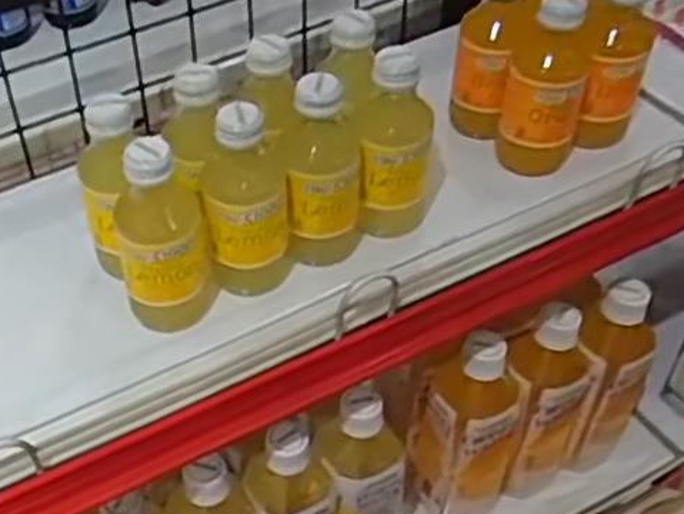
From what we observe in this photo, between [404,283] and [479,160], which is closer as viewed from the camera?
[404,283]

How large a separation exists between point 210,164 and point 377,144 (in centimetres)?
10.5

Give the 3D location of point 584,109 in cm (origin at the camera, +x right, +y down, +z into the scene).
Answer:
(16.5, -10.1, 67.8)

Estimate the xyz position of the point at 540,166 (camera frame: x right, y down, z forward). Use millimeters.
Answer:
(139, -64, 692)

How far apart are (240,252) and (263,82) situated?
10.6cm

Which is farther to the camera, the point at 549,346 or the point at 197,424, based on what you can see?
the point at 549,346

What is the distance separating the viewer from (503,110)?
26.05 inches

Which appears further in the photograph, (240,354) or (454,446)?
(454,446)

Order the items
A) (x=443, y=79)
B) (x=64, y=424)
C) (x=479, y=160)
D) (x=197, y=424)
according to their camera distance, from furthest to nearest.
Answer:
(x=443, y=79) → (x=479, y=160) → (x=197, y=424) → (x=64, y=424)

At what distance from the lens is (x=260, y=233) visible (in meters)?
0.56

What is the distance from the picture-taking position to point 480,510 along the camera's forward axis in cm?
81.8

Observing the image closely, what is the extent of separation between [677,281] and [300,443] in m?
0.59

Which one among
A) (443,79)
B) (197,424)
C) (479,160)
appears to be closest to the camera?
(197,424)

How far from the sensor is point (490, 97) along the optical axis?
0.69 m

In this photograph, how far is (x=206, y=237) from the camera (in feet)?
1.84

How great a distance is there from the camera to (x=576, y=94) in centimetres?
64.3

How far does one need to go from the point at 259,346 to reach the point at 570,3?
289mm

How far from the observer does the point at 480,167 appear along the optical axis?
691 mm

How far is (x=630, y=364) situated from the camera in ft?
2.49

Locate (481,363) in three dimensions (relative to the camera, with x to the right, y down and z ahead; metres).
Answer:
(0.100, 0.078, 0.692)

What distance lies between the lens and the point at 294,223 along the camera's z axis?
1.942 ft

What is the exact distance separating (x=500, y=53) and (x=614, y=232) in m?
0.14

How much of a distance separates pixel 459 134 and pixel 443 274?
17.0 cm
